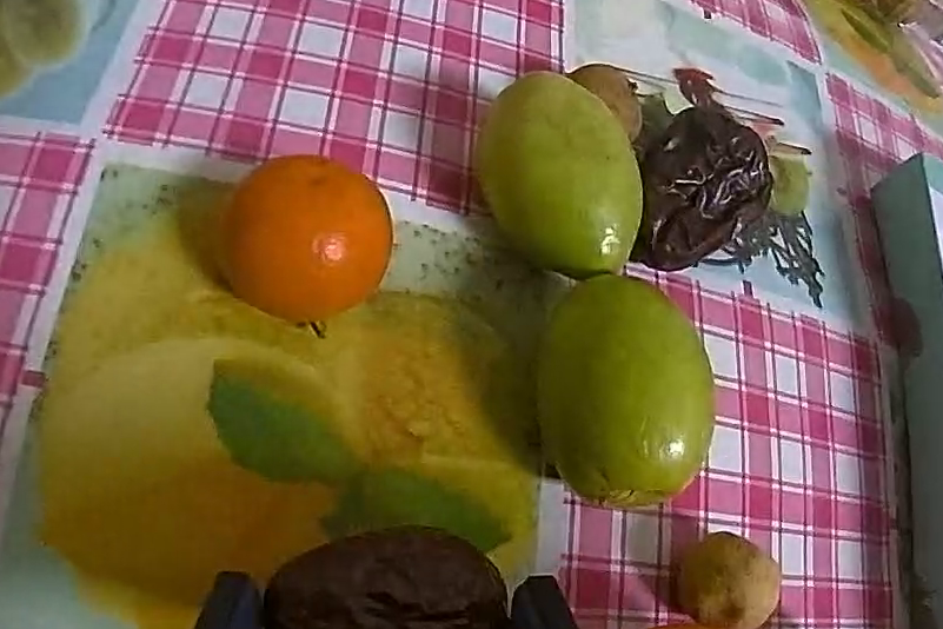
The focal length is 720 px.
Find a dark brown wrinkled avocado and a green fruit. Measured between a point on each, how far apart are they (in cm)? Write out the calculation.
Dark brown wrinkled avocado: pixel (400, 615), depth ≈ 10.8 cm
Green fruit: pixel (623, 382), depth ≈ 13.0 cm
Gap across the image ≈ 5.6 cm
Depth gap = 13.0 - 10.8 = 2.2 cm
Distance = √(gap across the image² + depth gap²) = √(5.6² + 2.2²) = 6.0 cm
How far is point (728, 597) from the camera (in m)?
0.14
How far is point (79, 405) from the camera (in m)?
0.14
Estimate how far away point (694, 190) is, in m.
0.16
